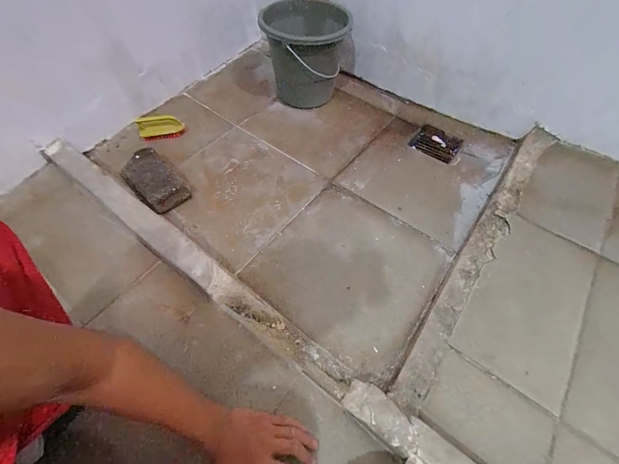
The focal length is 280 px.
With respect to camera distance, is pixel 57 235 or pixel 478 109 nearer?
pixel 57 235

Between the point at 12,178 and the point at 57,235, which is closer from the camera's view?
the point at 57,235

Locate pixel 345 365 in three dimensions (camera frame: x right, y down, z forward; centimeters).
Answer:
(7.3, 26.7, 55.9)

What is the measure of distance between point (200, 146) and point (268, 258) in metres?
0.480

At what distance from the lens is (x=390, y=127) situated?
0.943 metres

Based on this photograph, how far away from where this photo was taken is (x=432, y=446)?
41.9 cm

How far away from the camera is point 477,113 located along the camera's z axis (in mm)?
902

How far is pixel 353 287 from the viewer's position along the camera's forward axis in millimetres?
649

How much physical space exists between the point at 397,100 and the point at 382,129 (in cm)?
15.6

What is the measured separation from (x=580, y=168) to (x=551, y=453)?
0.704m

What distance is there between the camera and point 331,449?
454 mm

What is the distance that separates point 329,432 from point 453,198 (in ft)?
2.144

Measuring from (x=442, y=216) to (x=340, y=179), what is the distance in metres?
0.300

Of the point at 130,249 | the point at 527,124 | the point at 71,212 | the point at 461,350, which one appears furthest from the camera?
the point at 527,124

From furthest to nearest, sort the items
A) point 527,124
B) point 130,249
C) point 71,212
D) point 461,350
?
1. point 527,124
2. point 71,212
3. point 130,249
4. point 461,350

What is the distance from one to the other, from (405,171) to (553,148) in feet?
1.361

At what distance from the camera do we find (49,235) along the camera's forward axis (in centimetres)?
68.7

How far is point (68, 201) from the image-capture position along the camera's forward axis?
72.7 centimetres

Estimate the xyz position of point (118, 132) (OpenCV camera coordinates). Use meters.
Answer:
(-0.597, -0.311, 0.869)

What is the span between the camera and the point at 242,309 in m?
0.602

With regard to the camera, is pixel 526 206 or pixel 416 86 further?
pixel 416 86

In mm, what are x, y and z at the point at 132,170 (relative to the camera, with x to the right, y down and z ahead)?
(-477, -166, 752)

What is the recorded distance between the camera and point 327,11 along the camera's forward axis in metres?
0.899
